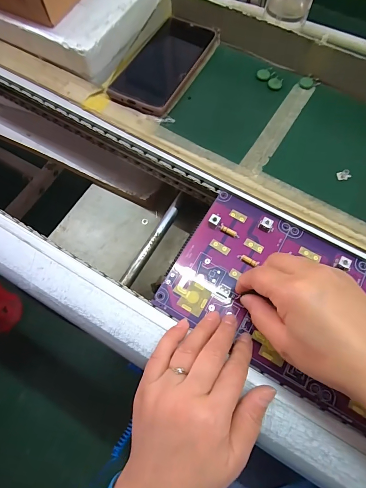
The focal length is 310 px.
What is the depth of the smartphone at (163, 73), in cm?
38.4
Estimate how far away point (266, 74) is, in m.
0.388
